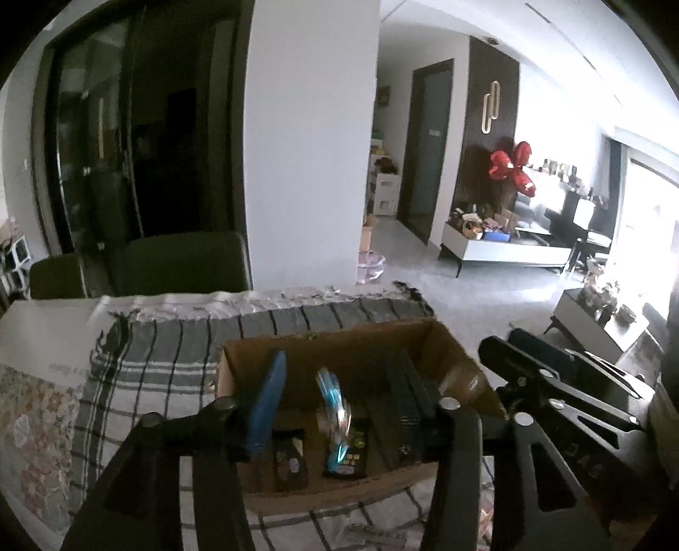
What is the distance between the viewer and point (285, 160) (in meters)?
1.09

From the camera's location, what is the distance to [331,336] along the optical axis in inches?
9.90

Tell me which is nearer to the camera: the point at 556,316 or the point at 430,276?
the point at 556,316

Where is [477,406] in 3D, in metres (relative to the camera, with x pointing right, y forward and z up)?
(0.134, 0.205, -0.113)

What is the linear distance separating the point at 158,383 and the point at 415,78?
139.61 inches

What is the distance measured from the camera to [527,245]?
2097 mm

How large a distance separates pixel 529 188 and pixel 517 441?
2.58m

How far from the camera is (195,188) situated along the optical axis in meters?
1.22

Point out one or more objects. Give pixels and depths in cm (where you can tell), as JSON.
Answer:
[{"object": "blue-twist candy", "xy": [333, 407]}, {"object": "checked cloth", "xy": [161, 360], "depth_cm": 36.7}, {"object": "floral cloth", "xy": [30, 416]}, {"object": "open cardboard box", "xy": [340, 335], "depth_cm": 25.4}]

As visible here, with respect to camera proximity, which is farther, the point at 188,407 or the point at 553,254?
the point at 553,254

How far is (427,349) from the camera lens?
292mm

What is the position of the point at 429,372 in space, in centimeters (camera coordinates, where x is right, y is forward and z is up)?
(11.2, 29.0, -10.2)

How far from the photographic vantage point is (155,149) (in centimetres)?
101.1

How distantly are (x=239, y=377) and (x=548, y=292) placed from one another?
3014mm

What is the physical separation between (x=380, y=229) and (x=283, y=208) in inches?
77.12

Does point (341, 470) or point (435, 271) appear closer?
point (341, 470)

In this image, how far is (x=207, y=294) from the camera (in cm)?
57.4

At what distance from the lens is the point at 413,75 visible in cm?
229.6
